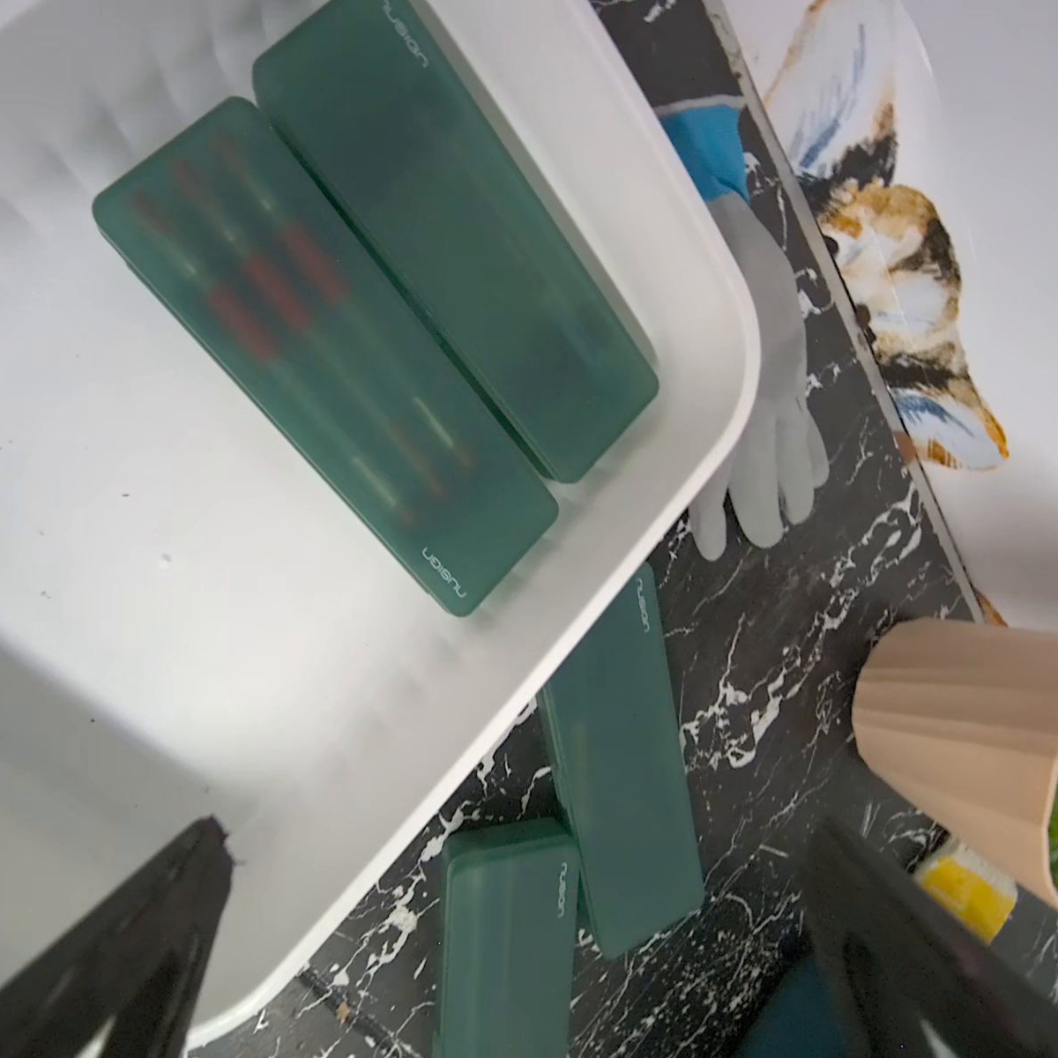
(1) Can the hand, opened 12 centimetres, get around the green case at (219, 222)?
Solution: Yes.
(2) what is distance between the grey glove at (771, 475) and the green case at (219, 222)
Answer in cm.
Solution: Around 28.5 centimetres.
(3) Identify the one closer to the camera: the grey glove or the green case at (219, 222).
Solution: The green case.
